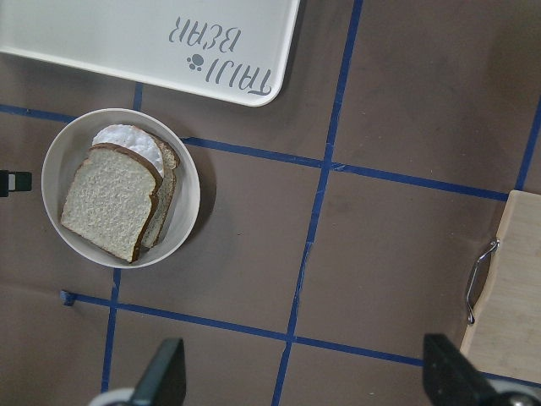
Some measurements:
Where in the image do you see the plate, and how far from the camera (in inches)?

(x=182, y=183), 19.7 in

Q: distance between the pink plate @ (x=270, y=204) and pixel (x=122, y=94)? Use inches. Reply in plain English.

I don't see a pink plate.

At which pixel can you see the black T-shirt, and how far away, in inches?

I can't tell, because I don't see any black T-shirt.

